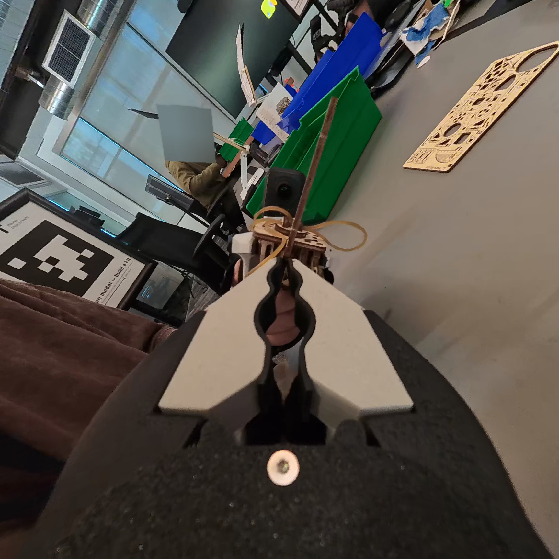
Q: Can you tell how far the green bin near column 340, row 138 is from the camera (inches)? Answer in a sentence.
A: From the lens, the green bin near column 340, row 138 is about 19.4 inches away.
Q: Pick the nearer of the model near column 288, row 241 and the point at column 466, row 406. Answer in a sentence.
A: Of the model near column 288, row 241 and the point at column 466, row 406, the one in front from the camera's view is the point at column 466, row 406.
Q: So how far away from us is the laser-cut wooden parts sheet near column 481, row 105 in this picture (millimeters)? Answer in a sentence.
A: The camera sees the laser-cut wooden parts sheet near column 481, row 105 at a depth of 322 millimeters.
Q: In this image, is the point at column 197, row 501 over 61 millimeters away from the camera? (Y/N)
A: N
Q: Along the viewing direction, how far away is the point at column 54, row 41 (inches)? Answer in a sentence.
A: From where the picture was taken, the point at column 54, row 41 is about 128.0 inches away.
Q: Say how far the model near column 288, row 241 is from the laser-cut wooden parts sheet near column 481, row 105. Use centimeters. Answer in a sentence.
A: Between the model near column 288, row 241 and the laser-cut wooden parts sheet near column 481, row 105, the distance is 35.8 centimeters.
